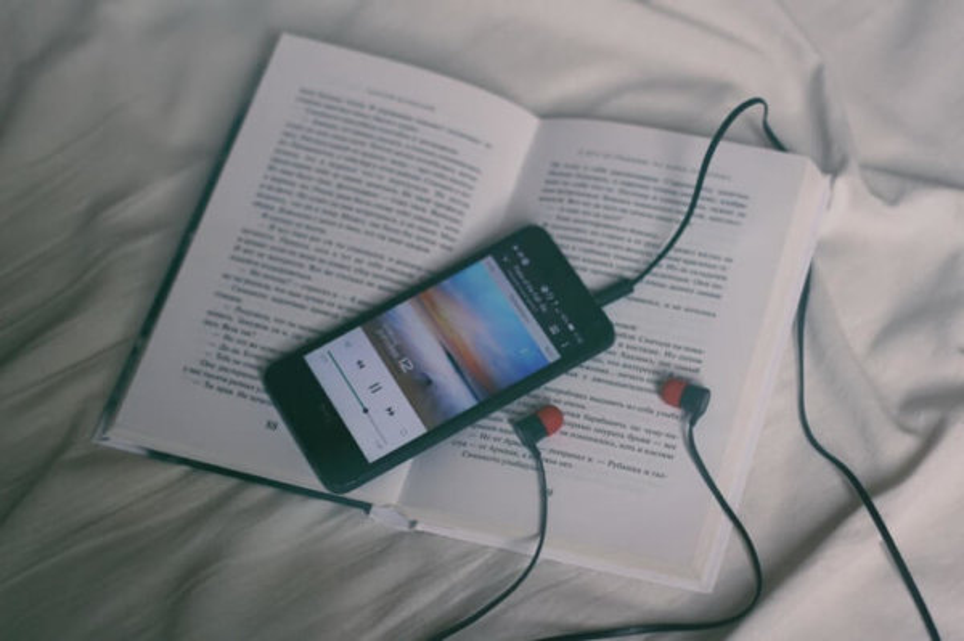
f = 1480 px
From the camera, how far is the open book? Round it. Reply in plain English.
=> 65 cm, roughly.
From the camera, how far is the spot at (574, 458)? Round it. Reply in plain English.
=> 60 cm, roughly.
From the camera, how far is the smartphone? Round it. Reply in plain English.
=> 62 cm, roughly.
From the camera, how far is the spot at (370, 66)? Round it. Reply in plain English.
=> 68 cm, roughly.
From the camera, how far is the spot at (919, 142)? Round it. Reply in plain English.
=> 66 cm, roughly.
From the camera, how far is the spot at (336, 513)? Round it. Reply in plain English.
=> 60 cm, roughly.
